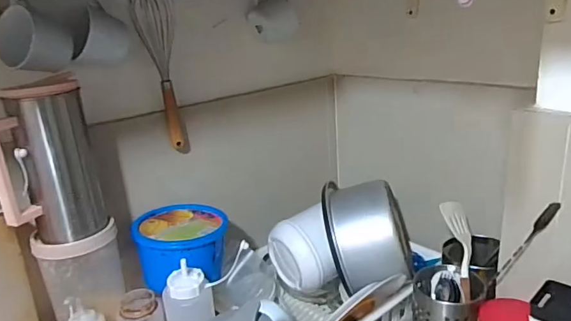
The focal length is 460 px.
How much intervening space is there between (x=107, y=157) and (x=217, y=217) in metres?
0.220

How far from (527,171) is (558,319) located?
0.211m

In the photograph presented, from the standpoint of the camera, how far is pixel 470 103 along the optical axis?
928mm

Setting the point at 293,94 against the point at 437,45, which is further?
the point at 293,94

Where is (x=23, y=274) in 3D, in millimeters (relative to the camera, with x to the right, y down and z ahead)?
(-386, 168, 680)

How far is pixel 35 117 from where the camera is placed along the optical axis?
63.1 cm

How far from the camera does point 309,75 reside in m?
1.002

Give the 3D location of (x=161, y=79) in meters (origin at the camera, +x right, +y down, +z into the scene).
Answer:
(-0.221, -0.145, 0.830)

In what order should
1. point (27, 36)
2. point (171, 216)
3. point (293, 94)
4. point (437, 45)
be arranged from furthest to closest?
1. point (293, 94)
2. point (437, 45)
3. point (171, 216)
4. point (27, 36)

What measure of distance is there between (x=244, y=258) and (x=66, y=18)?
1.724 feet

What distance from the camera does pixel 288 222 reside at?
0.856 m

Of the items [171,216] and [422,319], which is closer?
[422,319]

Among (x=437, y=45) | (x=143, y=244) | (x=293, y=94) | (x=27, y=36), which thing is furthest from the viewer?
(x=293, y=94)

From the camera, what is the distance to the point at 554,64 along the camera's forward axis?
0.648 metres

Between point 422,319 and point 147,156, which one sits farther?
point 147,156

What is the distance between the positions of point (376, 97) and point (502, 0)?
30.9 cm

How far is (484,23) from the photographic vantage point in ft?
2.842

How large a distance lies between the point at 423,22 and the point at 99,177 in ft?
2.237

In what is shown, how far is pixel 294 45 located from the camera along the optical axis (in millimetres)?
952

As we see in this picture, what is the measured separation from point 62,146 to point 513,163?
0.669 meters

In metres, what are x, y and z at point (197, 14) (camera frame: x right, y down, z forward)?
(-0.162, -0.270, 0.857)

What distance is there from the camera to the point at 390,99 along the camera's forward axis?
1.014 meters

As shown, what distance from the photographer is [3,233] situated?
649mm
